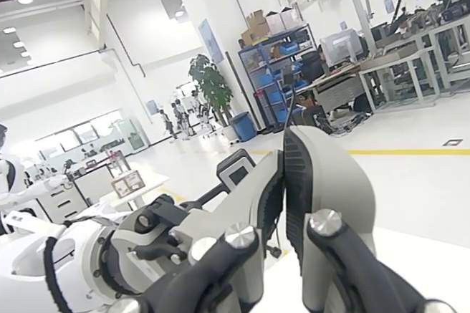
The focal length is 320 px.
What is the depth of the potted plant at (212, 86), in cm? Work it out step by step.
Physical span ≈ 117.5 cm
Opposite edges: (196, 56), (230, 118)
Apparent span = sqrt((230 - 196)^2 + (118 - 56)^2) = 71 px
Depth = focal length * physical span / apparent span = 320 * 117.5 / 71 = 529.6 cm
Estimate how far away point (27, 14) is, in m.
6.134
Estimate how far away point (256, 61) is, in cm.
457.6
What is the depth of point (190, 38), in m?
6.822
